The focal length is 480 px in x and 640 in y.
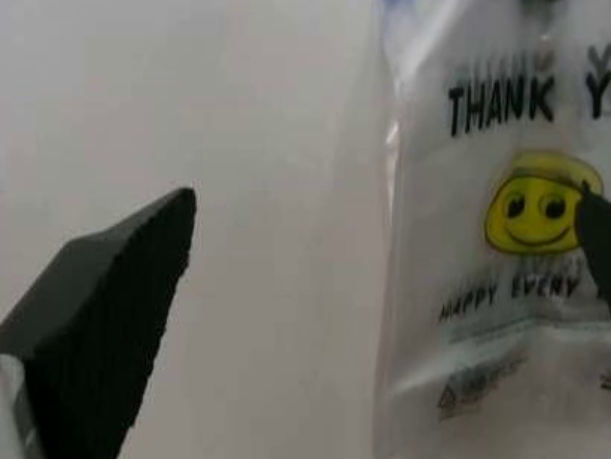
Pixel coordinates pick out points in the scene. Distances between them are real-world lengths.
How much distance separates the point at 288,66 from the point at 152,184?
0.464ft

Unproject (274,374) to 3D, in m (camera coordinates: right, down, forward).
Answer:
(-0.029, 0.108, 0.491)

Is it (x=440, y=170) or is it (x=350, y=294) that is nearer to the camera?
(x=440, y=170)

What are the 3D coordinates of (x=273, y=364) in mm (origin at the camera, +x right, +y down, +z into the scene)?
(-30, 99, 488)

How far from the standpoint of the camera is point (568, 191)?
0.423 meters

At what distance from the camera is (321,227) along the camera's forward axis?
45.7 centimetres

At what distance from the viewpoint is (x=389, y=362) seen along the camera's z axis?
15.85 inches

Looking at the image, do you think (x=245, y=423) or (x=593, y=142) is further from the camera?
(x=245, y=423)

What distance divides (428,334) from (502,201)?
0.116 m

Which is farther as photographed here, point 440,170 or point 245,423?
point 245,423

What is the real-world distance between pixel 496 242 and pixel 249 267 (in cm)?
23.2

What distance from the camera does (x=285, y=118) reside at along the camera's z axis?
1.409 ft

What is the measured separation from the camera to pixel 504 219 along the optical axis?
0.442 metres

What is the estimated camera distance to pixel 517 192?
439mm

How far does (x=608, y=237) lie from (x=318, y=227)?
356 mm

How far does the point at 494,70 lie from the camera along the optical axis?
0.391 metres

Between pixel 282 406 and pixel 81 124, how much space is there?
271 mm

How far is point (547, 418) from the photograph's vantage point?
0.483 meters

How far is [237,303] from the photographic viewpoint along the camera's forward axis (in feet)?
1.540

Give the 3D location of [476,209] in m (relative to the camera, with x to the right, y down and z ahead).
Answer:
(0.150, -0.013, 0.417)

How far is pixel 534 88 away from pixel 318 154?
197mm
